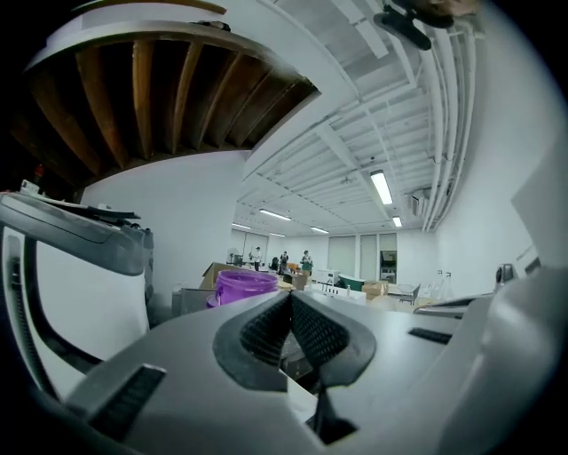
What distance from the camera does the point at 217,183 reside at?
1.51 meters

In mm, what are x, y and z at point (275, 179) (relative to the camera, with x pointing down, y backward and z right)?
(-997, -2738, -245)

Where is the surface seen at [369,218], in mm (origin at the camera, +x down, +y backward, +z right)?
(-277, -4254, 2883)

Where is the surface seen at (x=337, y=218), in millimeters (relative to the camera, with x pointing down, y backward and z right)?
(-276, -4490, 1758)

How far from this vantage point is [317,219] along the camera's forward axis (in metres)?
4.78

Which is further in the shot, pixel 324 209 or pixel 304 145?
pixel 324 209

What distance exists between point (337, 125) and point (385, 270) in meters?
4.93

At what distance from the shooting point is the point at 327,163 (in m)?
2.08

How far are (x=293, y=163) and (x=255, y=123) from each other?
1055mm

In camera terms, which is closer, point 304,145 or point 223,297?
point 223,297

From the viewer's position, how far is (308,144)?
1.74 meters

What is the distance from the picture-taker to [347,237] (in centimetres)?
533.2

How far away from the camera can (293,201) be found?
3584mm

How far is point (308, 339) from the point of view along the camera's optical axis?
0.255ft

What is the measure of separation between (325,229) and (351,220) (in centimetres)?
106.6

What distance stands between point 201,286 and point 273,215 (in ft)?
10.94

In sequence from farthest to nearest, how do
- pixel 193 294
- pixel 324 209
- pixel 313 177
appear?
pixel 324 209
pixel 313 177
pixel 193 294

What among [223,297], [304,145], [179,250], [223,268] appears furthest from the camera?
[304,145]

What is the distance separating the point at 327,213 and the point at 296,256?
2.48m

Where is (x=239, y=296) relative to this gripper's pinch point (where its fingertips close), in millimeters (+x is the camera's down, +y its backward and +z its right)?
(108, -167, -118)

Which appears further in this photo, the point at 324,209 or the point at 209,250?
the point at 324,209

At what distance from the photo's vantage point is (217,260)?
151.0 centimetres

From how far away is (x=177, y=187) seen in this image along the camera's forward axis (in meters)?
1.17

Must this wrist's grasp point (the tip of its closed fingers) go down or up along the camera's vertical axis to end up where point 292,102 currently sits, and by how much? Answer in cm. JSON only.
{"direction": "up", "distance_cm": 133.2}

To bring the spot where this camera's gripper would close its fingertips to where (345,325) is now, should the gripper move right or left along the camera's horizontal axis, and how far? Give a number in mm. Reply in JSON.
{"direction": "right", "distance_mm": 23}

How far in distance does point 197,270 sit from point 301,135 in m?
1.93

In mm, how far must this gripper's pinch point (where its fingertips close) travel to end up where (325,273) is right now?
6089
